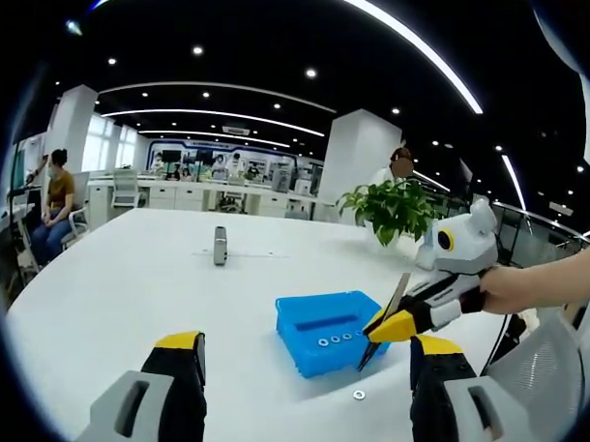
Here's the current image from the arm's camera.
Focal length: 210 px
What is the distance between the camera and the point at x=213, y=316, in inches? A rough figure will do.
about 11 inches
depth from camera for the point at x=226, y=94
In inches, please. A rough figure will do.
about 133 inches
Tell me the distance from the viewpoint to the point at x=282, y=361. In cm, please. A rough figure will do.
about 22 centimeters
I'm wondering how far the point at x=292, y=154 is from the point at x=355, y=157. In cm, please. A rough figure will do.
about 248 centimeters
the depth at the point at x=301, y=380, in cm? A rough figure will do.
about 19 centimeters
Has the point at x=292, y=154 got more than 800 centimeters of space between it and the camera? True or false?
false
